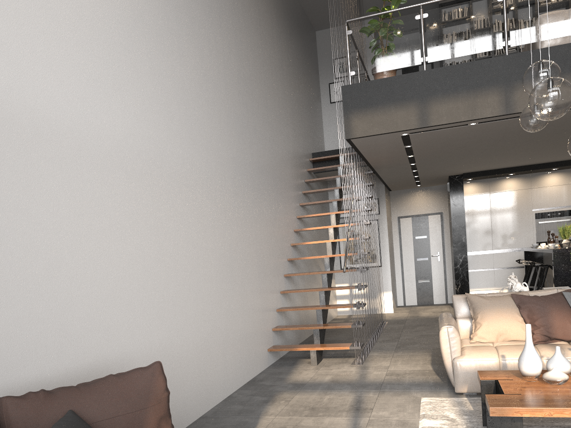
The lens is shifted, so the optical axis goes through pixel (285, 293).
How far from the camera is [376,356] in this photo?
243 inches

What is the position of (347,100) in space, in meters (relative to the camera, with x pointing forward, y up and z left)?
(5.58, 2.21, -0.71)

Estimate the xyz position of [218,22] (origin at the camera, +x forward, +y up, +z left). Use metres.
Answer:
(5.30, 2.94, 0.72)

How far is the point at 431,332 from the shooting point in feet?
24.8

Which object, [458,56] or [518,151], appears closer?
[458,56]

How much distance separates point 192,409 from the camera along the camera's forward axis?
4.23 m

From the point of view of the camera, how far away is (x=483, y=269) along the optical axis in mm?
9737

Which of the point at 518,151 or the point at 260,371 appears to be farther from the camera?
the point at 518,151

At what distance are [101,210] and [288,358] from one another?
381 centimetres

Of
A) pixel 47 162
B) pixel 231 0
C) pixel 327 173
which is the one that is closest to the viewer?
pixel 47 162

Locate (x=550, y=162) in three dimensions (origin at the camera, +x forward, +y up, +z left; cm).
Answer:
(881, 237, -479)

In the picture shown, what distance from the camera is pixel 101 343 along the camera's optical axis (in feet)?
10.3

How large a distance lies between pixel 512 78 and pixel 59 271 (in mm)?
4786

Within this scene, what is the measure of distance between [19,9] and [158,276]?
190 cm

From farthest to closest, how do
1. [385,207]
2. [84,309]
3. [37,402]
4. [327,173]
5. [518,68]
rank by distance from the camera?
[385,207], [327,173], [518,68], [84,309], [37,402]

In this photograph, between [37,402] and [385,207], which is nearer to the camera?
[37,402]

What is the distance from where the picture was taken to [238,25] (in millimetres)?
5878

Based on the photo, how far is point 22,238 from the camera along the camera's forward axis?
2600mm

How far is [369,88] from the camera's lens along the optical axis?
5495 mm

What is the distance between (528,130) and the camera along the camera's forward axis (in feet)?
11.0

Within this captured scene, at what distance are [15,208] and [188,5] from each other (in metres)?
3.11

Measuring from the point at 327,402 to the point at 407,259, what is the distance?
289 inches

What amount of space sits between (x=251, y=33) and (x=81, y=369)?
5.14m
